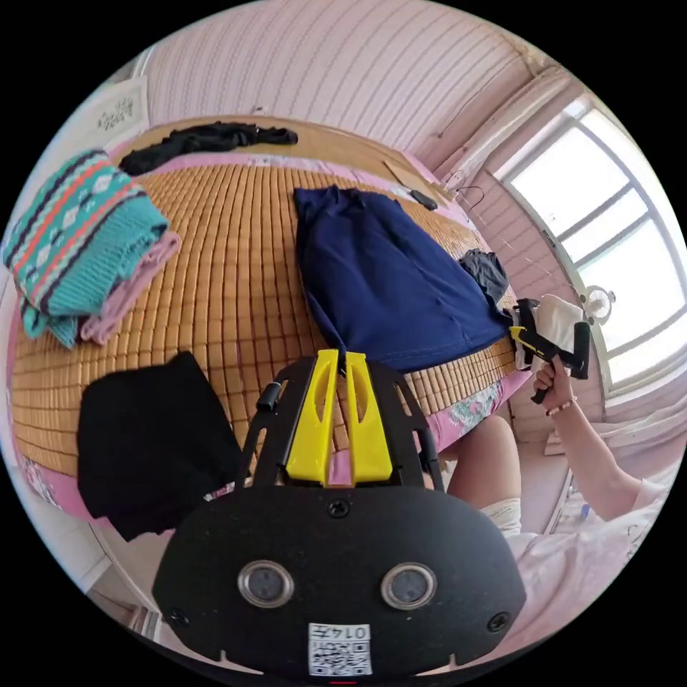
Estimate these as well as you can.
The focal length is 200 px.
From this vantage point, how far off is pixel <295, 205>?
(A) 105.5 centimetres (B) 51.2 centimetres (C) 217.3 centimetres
B

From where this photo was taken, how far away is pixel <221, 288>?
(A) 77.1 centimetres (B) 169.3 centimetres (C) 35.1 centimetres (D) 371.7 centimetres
C

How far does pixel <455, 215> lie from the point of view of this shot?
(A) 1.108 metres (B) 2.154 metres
A

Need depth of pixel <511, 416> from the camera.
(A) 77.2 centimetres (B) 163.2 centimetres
B

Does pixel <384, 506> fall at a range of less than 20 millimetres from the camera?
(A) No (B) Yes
A

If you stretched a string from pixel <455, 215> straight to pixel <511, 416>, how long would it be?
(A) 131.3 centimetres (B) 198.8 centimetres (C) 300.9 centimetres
B

